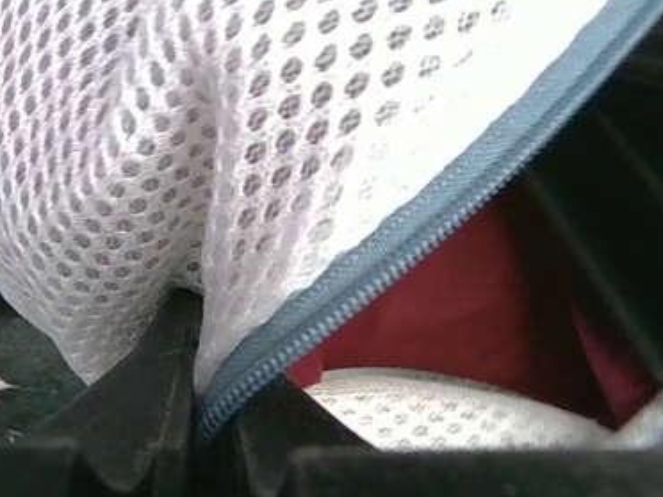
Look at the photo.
* **distance camera to point (585, 196):** 16 cm
* **point (330, 77) z-depth:** 9 cm
* **which nearer point (523, 250) vs point (348, 130):** Point (348, 130)
* **distance camera to point (243, 177):** 9 cm
* **nearer item, point (364, 253) vs point (40, 214):** Point (364, 253)
